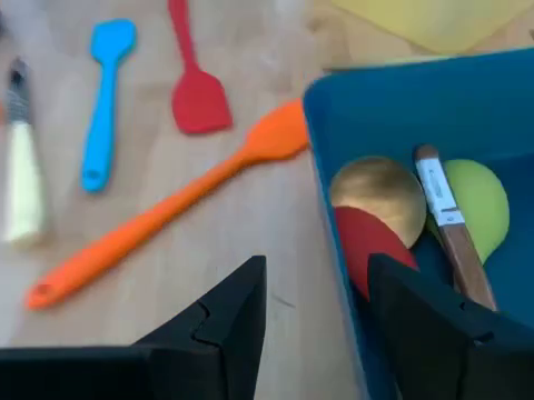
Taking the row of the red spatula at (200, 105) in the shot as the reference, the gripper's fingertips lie below it.
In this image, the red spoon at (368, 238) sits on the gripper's right.
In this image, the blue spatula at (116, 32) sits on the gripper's left.
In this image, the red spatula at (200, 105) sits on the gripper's left.
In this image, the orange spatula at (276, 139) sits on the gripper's left.
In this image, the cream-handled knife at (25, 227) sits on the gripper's left.
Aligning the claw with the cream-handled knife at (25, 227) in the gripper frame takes 15.0 cm to the left and 2.3 cm down.
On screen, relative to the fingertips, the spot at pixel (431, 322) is lower.
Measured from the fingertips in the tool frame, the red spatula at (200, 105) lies 6.8 cm to the left, 3.4 cm up and 17.0 cm forward.
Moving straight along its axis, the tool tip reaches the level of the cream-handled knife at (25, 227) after 8.1 cm.
